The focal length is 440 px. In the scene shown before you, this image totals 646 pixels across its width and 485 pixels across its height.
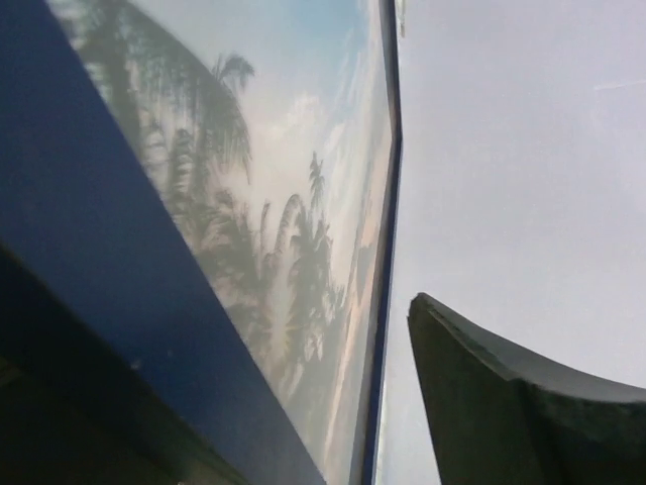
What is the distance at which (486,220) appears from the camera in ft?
1.936

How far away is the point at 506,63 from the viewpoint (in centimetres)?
55.9

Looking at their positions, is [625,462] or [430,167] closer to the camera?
[625,462]

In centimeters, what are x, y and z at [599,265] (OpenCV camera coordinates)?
(34.6, 2.9, 55.4)

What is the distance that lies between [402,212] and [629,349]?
1.092 ft

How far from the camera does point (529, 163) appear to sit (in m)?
0.564

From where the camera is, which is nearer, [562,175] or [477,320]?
[562,175]

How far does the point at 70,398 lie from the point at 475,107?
599 millimetres

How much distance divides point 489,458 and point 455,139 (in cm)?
55.6

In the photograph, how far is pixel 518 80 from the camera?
0.557m

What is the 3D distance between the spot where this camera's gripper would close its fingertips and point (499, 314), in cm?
51.9

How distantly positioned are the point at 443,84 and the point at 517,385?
1.897 ft

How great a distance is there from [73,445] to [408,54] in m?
0.621

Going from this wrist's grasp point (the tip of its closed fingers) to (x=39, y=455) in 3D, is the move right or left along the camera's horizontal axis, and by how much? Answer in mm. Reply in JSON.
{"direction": "left", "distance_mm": 33}

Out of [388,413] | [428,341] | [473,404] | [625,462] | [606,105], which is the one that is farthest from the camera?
[388,413]

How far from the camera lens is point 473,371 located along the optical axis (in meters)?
0.089

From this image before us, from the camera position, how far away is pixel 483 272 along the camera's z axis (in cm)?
59.9

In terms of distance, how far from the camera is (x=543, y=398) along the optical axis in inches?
2.50

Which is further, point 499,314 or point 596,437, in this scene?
point 499,314

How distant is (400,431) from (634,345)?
0.335m

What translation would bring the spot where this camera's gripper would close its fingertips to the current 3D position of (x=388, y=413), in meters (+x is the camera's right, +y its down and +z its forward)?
(0.105, 0.242, 0.517)

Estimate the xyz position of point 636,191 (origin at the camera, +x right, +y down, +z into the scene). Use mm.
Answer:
(376, -61, 532)

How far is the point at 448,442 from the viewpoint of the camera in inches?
4.18

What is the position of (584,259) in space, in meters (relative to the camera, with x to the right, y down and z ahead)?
(0.331, 0.021, 0.558)

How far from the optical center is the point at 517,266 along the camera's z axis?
58.5 cm

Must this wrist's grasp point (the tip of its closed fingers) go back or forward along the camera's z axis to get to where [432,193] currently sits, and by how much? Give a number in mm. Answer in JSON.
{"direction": "forward", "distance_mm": 458}

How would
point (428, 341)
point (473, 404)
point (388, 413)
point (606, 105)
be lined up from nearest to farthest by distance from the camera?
point (473, 404)
point (428, 341)
point (606, 105)
point (388, 413)
